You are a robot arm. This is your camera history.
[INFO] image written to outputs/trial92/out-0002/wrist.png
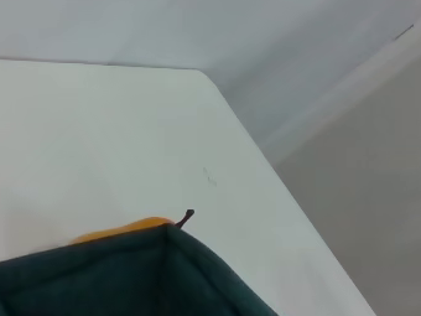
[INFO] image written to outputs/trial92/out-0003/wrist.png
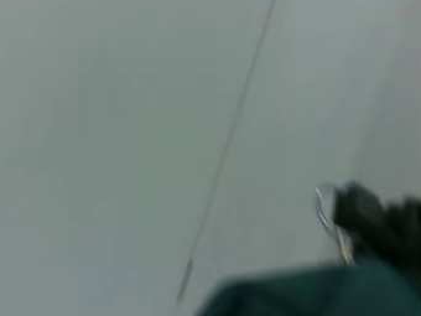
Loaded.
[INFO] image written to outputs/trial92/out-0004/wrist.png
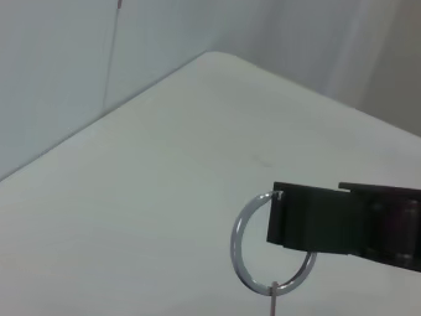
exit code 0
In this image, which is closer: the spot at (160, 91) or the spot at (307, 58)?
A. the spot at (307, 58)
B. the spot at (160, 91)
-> B
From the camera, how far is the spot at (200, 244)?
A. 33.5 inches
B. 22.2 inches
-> B
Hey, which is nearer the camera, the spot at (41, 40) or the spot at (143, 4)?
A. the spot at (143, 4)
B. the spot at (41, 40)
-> B
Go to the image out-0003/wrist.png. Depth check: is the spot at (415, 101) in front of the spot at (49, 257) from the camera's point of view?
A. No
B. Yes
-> A
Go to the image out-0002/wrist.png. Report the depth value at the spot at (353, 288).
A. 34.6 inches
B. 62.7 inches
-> A
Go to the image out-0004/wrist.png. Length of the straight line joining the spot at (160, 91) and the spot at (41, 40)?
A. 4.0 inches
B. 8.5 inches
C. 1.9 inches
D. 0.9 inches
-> B
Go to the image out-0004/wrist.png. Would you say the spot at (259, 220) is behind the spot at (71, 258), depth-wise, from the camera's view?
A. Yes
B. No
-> A
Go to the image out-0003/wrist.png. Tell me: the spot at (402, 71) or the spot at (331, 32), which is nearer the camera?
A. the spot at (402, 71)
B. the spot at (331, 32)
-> B
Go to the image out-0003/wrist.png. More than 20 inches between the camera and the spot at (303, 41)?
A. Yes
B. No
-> A
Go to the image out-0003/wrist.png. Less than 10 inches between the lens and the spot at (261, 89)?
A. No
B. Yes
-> A
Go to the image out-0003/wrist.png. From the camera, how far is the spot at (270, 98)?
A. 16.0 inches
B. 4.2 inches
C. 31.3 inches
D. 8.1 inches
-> C
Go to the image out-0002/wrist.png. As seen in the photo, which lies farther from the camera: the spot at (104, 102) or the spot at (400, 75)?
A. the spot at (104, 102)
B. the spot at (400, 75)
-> B
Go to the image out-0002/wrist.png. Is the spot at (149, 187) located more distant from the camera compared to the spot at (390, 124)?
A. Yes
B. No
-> B
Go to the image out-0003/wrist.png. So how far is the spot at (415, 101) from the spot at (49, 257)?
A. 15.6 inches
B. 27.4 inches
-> B
